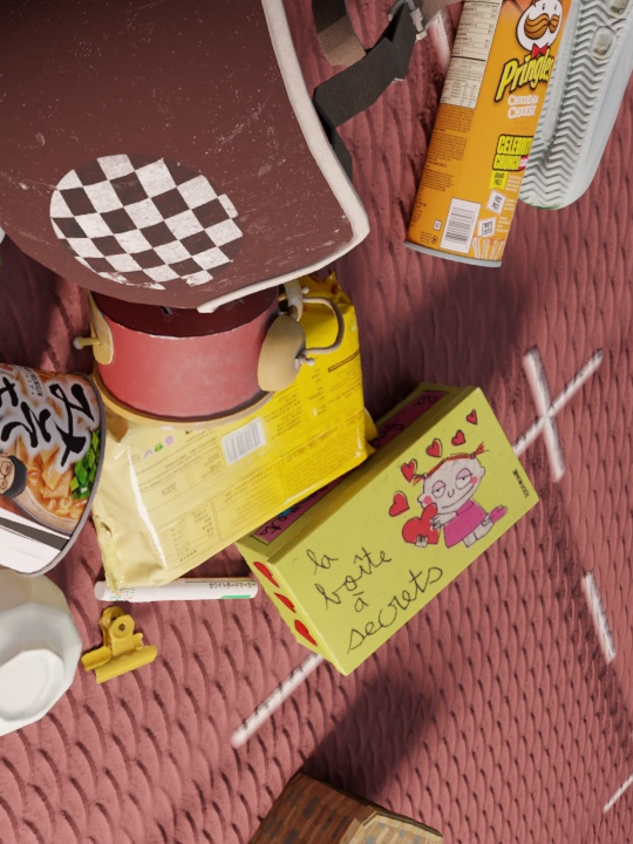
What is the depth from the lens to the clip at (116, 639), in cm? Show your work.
Edge pixels: (104, 609), (147, 664)
Real span across the line of sight ≈ 5.1 cm
Span in the image = √((147 - 104)² + (664 - 609)²) = 70 px
Focal length ≈ 1080 px
Distance from the camera = focal length × real span / span in the image = 1080 × 5.1 / 70 = 78.7 cm
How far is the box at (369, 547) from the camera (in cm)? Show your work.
Edge pixels: (282, 618), (503, 428)
Real span across the line of sight ≈ 23.0 cm
Span in the image = √((503 - 282)² + (618 - 428)²) = 291 px
Distance from the camera = focal length × real span / span in the image = 1080 × 23.0 / 291 = 85.4 cm
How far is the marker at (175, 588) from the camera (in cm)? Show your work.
Edge pixels: (93, 592), (258, 587)
Real span across the line of sight ≈ 12.4 cm
Span in the image = √((258 - 93)² + (592 - 587)²) = 165 px
Distance from the camera = focal length × real span / span in the image = 1080 × 12.4 / 165 = 81.2 cm
